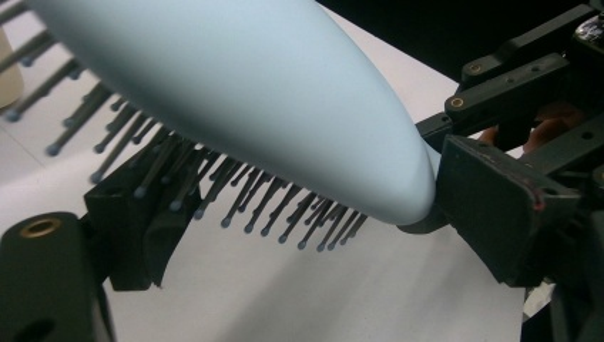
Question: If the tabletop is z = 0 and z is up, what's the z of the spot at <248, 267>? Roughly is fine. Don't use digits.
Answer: zero centimetres

